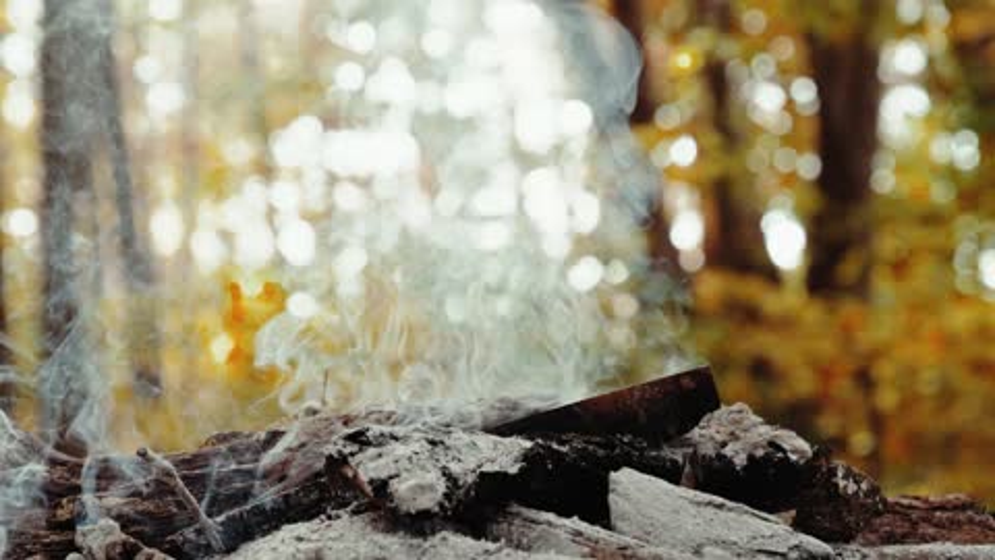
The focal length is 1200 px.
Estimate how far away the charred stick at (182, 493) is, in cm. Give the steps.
Opposite edges: (144, 447), (224, 548)
Real size ~ 23.4 cm
Size in the image = sqrt((224 - 144)**2 + (548 - 447)**2) = 129 px
Depth = focal length * real size / size in the image = 1200 * 23.4 / 129 = 217.7 cm
